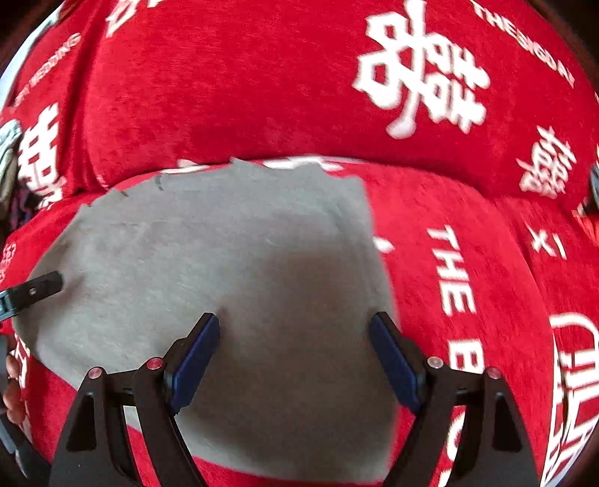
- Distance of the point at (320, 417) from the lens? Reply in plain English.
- The distance between the lens and the point at (320, 417) is 0.097 meters.
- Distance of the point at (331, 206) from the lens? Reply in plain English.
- The distance between the lens and the point at (331, 206) is 0.210 meters.
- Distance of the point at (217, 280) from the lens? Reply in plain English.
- The distance between the lens and the point at (217, 280) is 0.165 meters.
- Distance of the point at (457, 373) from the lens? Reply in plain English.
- The distance between the lens and the point at (457, 373) is 0.064 meters.
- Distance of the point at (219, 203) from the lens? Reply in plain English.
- The distance between the lens and the point at (219, 203) is 0.232 meters.
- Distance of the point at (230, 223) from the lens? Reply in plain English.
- The distance between the lens and the point at (230, 223) is 0.209 meters.
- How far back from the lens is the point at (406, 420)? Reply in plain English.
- Measured from the camera, the point at (406, 420) is 0.100 meters away.
